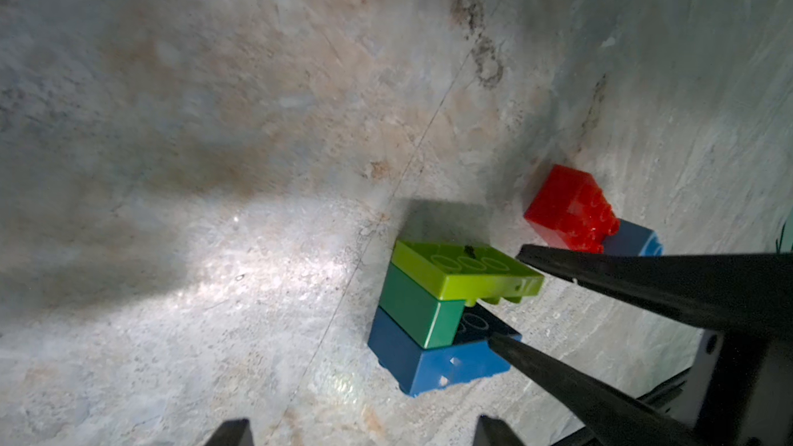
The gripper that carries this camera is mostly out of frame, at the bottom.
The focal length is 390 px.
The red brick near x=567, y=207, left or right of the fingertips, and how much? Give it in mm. right 101 mm
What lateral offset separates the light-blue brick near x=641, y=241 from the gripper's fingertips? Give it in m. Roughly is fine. right 0.15 m
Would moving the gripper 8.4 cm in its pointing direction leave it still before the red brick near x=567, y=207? yes
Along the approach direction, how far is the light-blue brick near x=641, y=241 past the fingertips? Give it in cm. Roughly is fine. 11 cm
